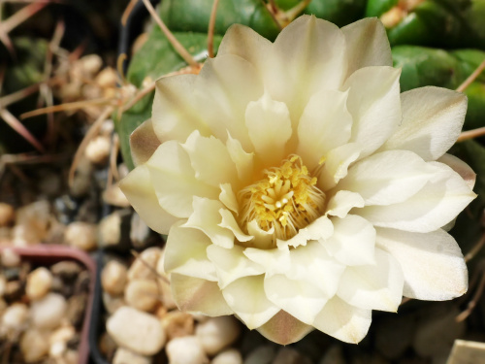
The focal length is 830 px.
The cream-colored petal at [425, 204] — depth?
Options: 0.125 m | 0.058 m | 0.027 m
0.125 m
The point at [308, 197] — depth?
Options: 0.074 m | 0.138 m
0.138 m
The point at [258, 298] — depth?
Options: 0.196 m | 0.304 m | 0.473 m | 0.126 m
0.126 m
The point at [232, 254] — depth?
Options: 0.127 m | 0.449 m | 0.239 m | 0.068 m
0.127 m
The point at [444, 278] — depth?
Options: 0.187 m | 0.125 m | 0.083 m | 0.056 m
0.125 m
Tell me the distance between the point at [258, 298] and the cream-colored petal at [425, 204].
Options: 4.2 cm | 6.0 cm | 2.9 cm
2.9 cm
